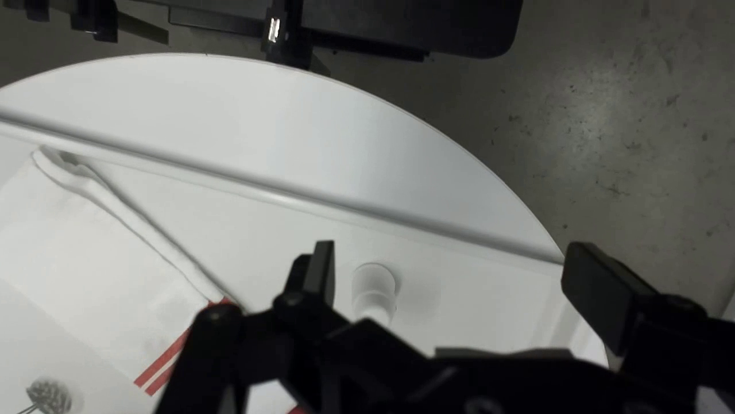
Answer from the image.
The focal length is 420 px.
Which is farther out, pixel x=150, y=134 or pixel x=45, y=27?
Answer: My answer is pixel x=45, y=27.
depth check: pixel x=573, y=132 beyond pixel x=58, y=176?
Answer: Yes
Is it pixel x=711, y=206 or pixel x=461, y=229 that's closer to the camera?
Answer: That's pixel x=461, y=229.
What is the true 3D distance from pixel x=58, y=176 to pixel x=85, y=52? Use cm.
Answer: It comes to 87.3 cm.
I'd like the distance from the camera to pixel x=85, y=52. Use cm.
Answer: 105.8 cm from the camera.
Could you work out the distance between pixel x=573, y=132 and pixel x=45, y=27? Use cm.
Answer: About 133.3 cm, straight-line.
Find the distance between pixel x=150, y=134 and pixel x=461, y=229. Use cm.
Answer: I'd say 30.9 cm.
